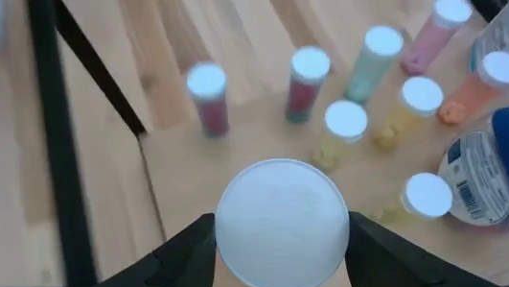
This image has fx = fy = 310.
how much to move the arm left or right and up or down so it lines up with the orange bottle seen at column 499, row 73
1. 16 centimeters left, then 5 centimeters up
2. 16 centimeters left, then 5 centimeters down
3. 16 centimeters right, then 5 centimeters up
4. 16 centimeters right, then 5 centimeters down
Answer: 3. 16 centimeters right, then 5 centimeters up
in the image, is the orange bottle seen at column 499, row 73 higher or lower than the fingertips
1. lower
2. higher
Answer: 2. higher
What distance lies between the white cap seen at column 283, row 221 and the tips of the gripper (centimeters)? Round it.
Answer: 1 centimeter.
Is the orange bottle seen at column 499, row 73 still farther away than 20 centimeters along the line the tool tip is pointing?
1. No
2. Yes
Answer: 1. No
